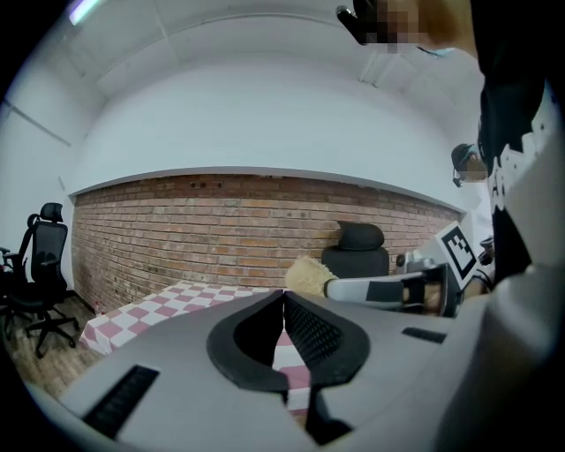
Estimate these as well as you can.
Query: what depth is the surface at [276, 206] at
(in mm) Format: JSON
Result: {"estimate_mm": 805}
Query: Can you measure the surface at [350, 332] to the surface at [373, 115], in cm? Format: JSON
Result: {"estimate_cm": 146.9}
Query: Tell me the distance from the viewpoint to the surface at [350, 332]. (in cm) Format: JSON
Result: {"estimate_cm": 4.4}
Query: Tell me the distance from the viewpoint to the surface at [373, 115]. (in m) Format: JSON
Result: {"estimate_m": 0.808}
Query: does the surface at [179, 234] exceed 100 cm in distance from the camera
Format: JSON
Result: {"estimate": false}
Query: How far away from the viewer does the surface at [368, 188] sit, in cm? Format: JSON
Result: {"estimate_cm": 88.1}
